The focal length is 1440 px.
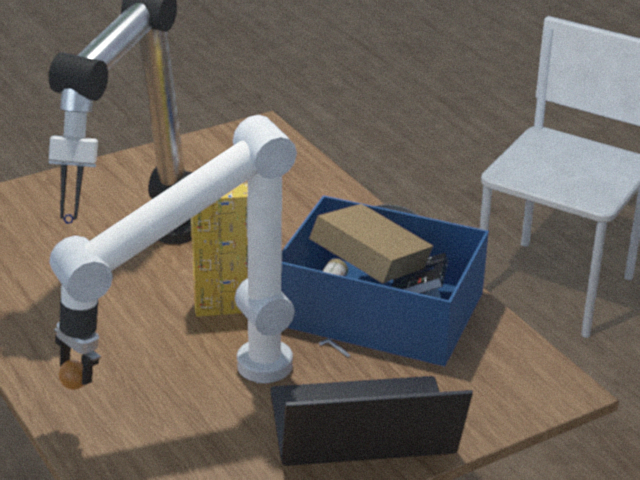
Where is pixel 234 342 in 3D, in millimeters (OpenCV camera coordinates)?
(-188, 225, 3166)

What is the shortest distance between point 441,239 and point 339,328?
0.337 meters

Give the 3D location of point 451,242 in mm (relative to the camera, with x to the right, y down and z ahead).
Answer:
(301, 6, 3296)

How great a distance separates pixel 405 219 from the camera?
331.0 centimetres

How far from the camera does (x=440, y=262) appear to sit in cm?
323.4

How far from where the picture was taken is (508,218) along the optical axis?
5153 mm

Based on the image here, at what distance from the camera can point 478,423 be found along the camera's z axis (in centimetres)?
295.1

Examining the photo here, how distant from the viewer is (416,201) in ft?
17.191

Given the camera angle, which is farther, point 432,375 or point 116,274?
point 116,274

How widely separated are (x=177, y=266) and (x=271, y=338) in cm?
48.2

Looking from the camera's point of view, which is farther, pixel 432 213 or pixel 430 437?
pixel 432 213

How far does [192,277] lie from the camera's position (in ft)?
11.068

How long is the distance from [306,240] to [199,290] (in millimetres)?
279

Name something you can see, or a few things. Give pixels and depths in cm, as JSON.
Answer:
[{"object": "laptop", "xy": [367, 420], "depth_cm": 273.1}]

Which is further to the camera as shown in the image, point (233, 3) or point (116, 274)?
point (233, 3)

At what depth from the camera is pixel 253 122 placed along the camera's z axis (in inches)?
109.97

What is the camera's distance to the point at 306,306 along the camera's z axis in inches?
124.50

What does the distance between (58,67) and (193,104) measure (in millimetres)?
2899
